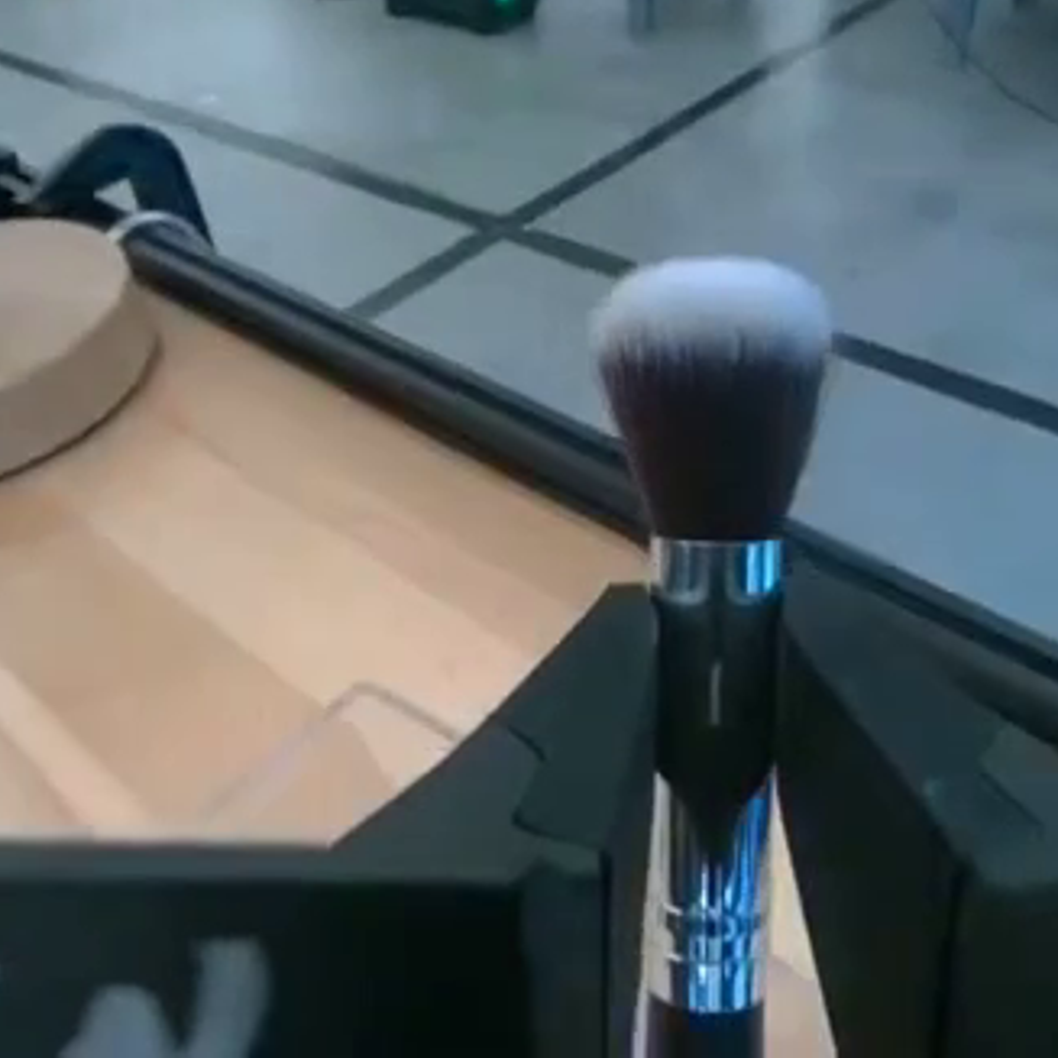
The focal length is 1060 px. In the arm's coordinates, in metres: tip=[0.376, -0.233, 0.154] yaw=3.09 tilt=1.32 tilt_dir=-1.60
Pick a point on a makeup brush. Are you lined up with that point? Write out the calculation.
Makeup brush: at (706, 380)
Where the gripper would land, going straight down: (708, 650)
Gap right in the image: about 0.000 m
Gap up in the image: about -0.001 m
Image right, in the arm's axes = (cos(yaw), sin(yaw)) = (cos(3.09), sin(3.09)) = (-0.999, 0.052)
Image up, in the arm's axes = (-sin(yaw), cos(yaw)) = (-0.052, -0.999)
Move = gap right * image right + gap up * image up = 0.000 * (-0.999, 0.052) + (-0.001) * (-0.052, -0.999) = (0.000, 0.001) m
Goal = tip + move = (0.376, -0.233) + (0.000, 0.001) = (0.376, -0.232) m
Length of the move = sqrt(0.000^2 + 0.001^2) = 0.001 m
Lined up (within 0.02 m)? 0.001 < 0.02, so yes
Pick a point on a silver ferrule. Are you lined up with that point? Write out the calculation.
Silver ferrule: at (716, 593)
Where the gripper would land, going straight down: (708, 650)
Gap right in the image: about 0.000 m
Gap up in the image: about -0.009 m (measured parallel to the ground, though from here the point appears above the landing spot)
Image right, in the arm's axes = (cos(yaw), sin(yaw)) = (cos(3.09), sin(3.09)) = (-0.999, 0.052)
Image up, in the arm's axes = (-sin(yaw), cos(yaw)) = (-0.052, -0.999)
Move = gap right * image right + gap up * image up = 0.000 * (-0.999, 0.052) + (-0.009) * (-0.052, -0.999) = (0.000, 0.009) m
Goal = tip + move = (0.376, -0.233) + (0.000, 0.009) = (0.376, -0.224) m
Length of the move = sqrt(0.000^2 + 0.009^2) = 0.009 m
Lined up (within 0.02 m)? 0.009 < 0.02, so yes
